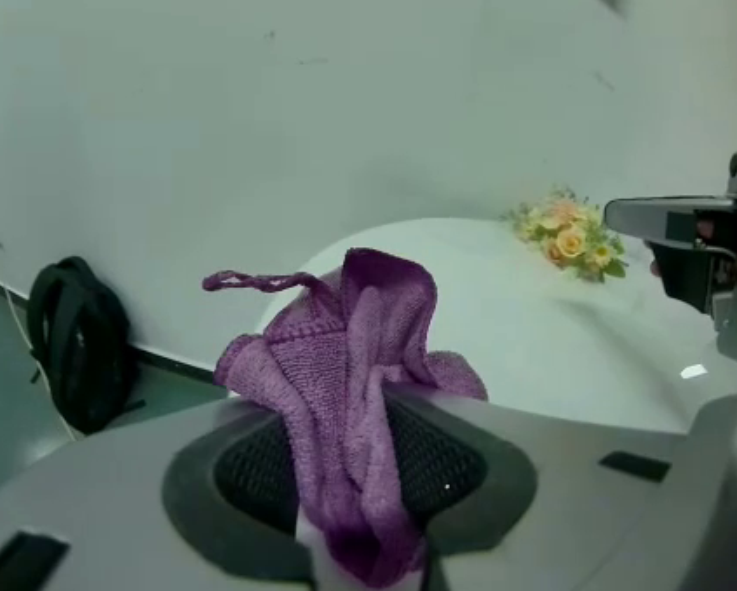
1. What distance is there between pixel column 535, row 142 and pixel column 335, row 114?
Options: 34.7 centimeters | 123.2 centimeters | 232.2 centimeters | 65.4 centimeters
34.7 centimeters
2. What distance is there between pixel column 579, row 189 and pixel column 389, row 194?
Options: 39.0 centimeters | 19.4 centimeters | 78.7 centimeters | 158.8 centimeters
39.0 centimeters
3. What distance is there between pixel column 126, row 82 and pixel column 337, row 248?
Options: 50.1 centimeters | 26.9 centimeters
50.1 centimeters
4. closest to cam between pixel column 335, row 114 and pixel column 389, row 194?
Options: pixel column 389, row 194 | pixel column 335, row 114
pixel column 335, row 114
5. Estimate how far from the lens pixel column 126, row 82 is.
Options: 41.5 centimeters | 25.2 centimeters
25.2 centimeters
